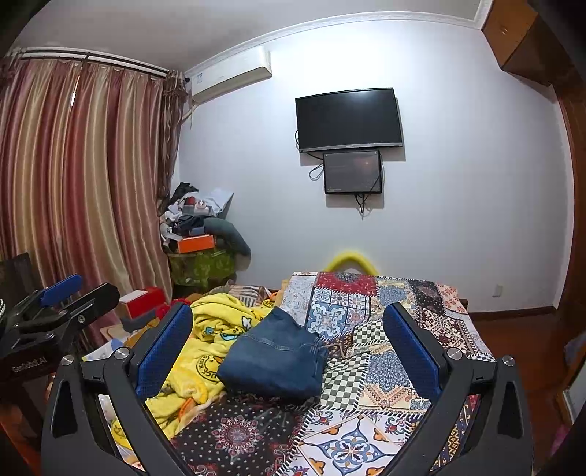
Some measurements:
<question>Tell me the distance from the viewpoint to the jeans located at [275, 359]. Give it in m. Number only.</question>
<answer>0.46</answer>
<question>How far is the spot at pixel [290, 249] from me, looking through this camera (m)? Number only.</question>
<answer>1.77</answer>
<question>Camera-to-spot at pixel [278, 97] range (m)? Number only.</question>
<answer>1.53</answer>
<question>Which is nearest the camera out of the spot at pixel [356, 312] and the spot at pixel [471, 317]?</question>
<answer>spot at pixel [356, 312]</answer>
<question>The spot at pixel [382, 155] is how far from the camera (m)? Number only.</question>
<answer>1.34</answer>
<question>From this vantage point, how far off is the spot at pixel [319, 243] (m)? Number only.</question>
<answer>1.67</answer>
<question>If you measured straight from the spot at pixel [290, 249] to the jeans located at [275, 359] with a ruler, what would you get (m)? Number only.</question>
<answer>1.33</answer>
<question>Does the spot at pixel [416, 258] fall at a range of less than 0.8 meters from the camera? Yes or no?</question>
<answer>No.</answer>
